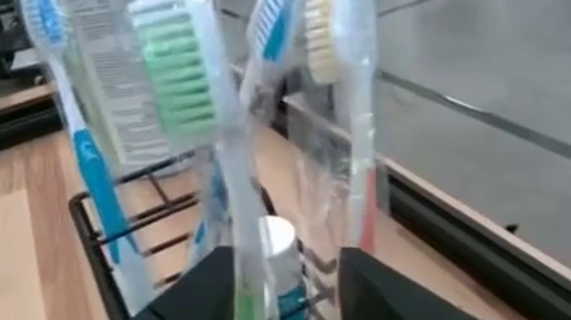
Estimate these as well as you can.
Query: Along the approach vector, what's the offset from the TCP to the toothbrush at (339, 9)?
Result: 3.0 cm.
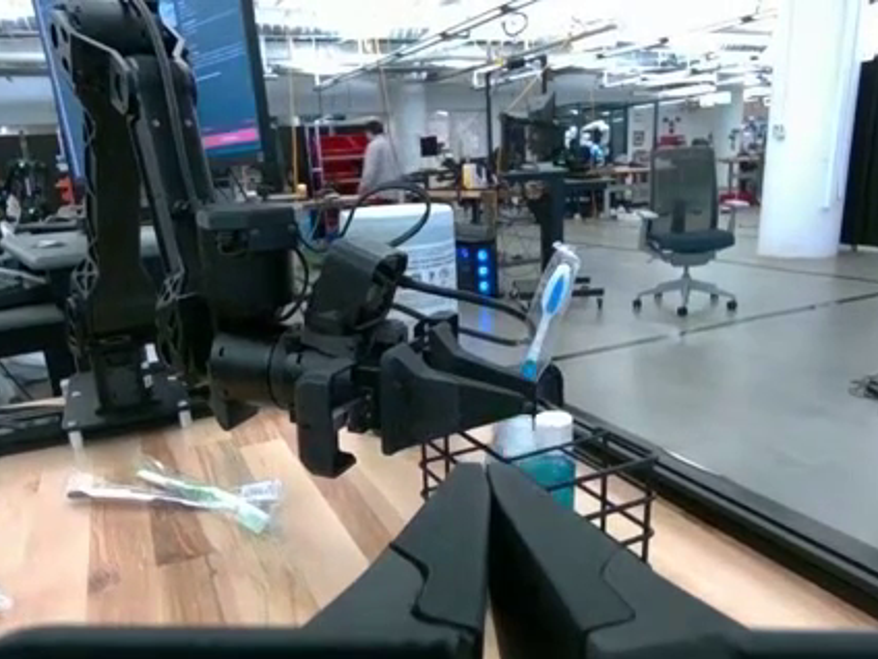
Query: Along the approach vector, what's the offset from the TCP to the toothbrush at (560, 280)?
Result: 27.1 cm.
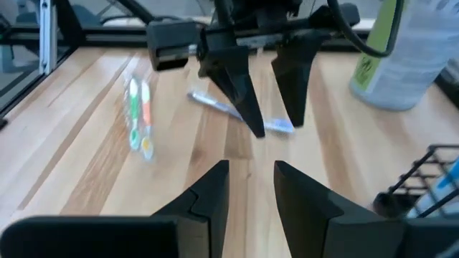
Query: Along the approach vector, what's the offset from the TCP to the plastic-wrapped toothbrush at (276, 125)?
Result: 22.6 cm.
